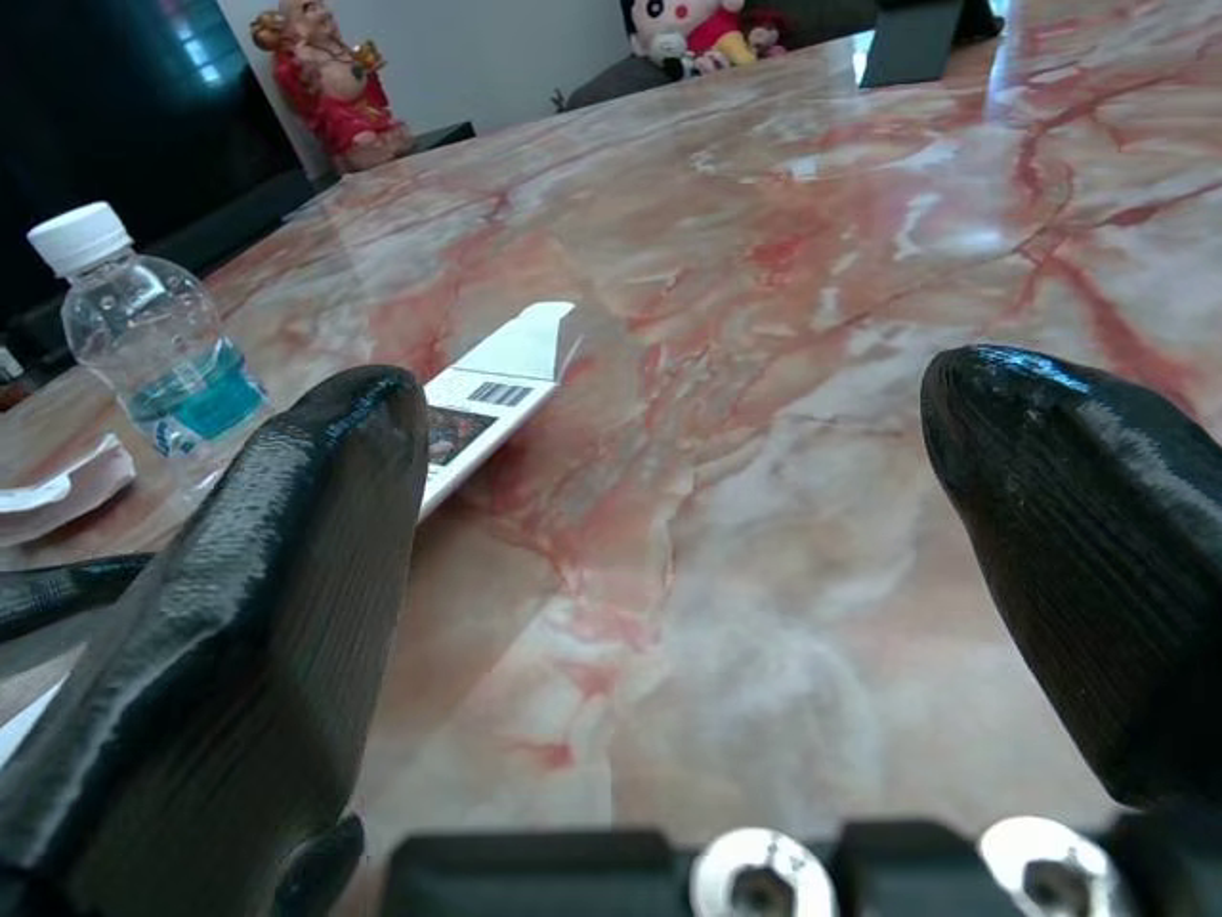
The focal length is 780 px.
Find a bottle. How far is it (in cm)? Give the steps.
Pixel: (155, 344)
Edges: (98, 377), (205, 290)
Size in pixels = √((205 - 98)² + (377 - 290)²) = 138 px
Actual size ≈ 5.2 cm
Depth = focal length · actual size / size in pixels = 780 · 5.2 / 138 = 29.4 cm
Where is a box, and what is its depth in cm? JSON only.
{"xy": [487, 392], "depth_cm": 28.7}
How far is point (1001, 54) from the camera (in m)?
0.570
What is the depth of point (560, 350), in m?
0.291
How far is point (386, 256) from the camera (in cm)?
62.4
